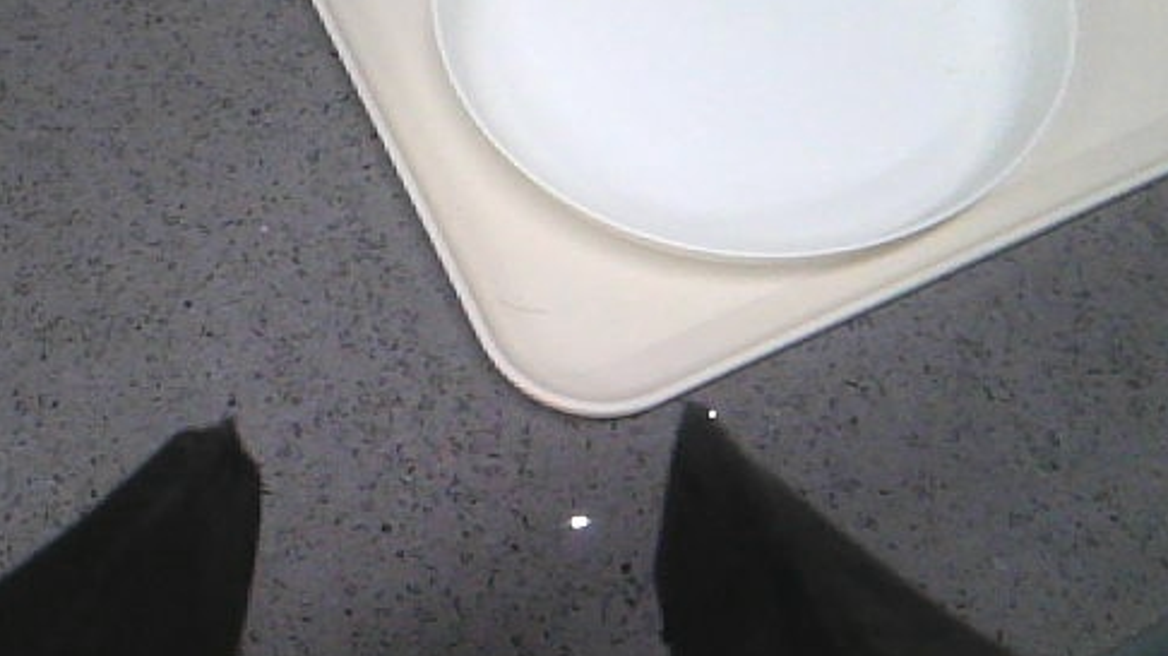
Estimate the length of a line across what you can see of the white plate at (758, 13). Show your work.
Real span ≈ 18.4 cm
Edges: (433, 10), (1073, 10)
Span in pixels = 1073 - 433 = 640 px
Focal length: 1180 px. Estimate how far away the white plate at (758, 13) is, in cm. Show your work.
Distance from the camera = focal length · real span / span in pixels = 1180 · 18.4 / 640 = 33.9 cm
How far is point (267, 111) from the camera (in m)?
0.359
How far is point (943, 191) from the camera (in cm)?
32.5
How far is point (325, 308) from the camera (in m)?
0.326
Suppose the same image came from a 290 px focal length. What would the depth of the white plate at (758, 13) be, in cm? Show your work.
Distance from the camera = focal length · real span / span in pixels = 290 · 18.4 / 640 = 8.3 cm
